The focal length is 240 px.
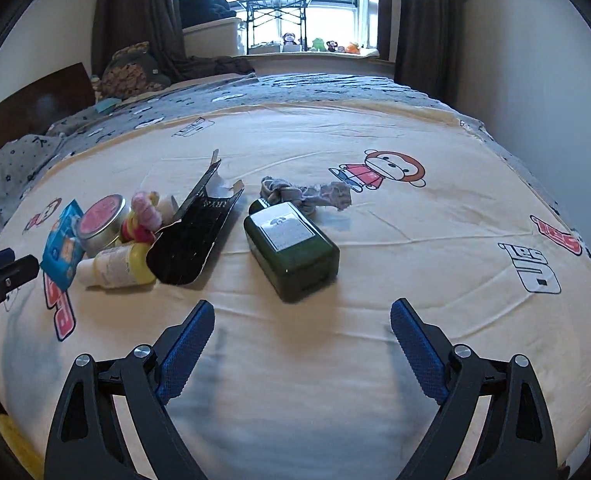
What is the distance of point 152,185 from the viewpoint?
250mm

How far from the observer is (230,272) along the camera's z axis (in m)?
0.158

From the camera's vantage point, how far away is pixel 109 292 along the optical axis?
0.478 ft

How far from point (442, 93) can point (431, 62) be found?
23.3 centimetres

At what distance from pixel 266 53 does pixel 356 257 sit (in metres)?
1.711

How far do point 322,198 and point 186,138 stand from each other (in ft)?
1.018

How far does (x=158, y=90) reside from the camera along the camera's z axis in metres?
1.099

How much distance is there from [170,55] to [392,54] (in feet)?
4.698

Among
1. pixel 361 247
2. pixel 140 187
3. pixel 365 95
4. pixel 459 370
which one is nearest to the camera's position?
pixel 459 370

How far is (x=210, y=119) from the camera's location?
0.412m

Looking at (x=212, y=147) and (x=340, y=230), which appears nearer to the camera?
(x=340, y=230)

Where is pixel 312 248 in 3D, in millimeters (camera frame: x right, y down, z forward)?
(10, 5, 135)

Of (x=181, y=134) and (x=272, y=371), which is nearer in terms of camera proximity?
(x=272, y=371)

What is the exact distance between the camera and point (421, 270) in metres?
0.150

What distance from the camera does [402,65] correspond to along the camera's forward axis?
3.529 feet

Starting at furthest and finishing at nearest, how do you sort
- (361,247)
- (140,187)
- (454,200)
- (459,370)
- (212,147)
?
(212,147)
(140,187)
(454,200)
(361,247)
(459,370)

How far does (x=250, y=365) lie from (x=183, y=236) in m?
0.103

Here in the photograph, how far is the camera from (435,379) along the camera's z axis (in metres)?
0.061

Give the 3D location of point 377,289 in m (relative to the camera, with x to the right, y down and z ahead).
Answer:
(0.051, 0.031, 0.142)

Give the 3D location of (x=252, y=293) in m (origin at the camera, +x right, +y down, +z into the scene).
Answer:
(-0.027, 0.033, 0.146)

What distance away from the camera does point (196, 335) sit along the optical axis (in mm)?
91

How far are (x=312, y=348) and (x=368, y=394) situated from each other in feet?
0.127

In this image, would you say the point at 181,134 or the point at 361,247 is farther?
the point at 181,134
